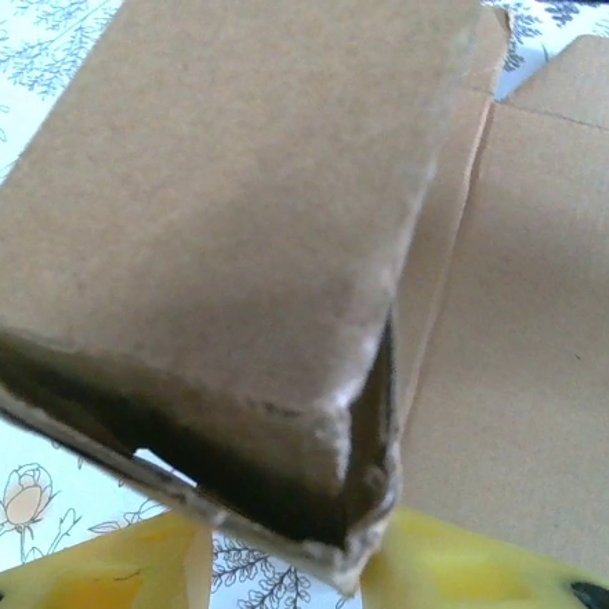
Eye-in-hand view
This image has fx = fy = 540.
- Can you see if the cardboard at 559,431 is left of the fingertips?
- No.
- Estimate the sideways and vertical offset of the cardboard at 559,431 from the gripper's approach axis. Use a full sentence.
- The alignment correction needed for the cardboard at 559,431 in the gripper's own frame is 0.092 m to the right and 0.034 m down.
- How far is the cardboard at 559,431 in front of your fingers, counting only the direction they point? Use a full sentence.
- Moving straight along its axis, the tool tip reaches the level of the cardboard at 559,431 after 0.074 m.
